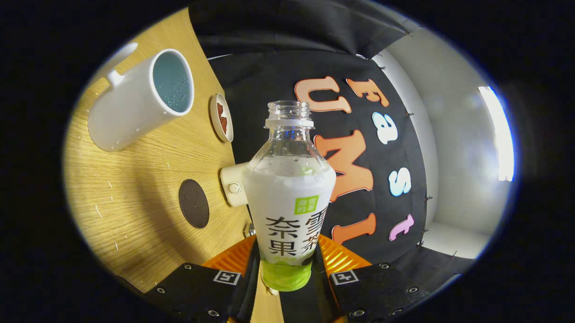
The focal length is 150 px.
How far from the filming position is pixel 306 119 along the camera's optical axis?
0.086 metres

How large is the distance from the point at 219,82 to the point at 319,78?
0.600 m

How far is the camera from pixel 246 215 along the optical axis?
0.517 meters

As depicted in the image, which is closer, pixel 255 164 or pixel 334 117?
pixel 255 164

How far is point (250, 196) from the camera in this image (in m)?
0.084

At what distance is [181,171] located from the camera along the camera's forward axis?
0.190 m

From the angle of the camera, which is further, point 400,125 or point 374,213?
point 400,125

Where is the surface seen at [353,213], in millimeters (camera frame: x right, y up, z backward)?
(347, -310, -718)

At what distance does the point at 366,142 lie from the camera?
806 mm

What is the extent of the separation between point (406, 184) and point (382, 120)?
0.555 meters

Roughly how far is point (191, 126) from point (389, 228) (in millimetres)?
1159

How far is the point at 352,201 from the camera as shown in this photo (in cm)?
72.5

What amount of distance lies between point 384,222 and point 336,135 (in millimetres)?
688

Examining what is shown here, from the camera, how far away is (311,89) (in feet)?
2.628

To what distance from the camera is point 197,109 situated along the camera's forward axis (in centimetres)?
30.3

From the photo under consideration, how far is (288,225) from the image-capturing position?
81 mm

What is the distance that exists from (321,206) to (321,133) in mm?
711

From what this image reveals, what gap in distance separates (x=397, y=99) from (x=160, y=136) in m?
1.568

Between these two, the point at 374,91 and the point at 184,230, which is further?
the point at 374,91

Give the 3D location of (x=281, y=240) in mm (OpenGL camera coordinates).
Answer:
(-4, -57, -86)

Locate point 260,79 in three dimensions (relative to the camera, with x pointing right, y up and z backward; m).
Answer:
(-0.150, 0.540, -0.755)

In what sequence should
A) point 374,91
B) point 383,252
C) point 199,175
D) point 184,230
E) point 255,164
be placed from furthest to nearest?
point 374,91 → point 383,252 → point 199,175 → point 184,230 → point 255,164

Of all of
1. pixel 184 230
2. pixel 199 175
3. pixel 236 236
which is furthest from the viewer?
pixel 236 236
